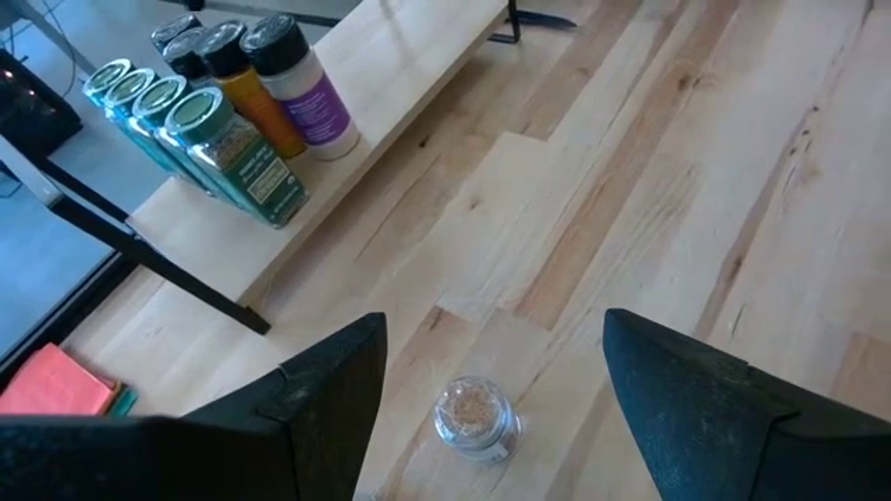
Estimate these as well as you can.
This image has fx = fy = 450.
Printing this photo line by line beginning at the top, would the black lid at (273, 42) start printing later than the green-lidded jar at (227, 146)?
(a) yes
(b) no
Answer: b
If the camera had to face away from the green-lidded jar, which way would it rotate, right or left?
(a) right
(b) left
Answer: a
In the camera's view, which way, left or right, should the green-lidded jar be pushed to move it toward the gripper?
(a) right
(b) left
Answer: a
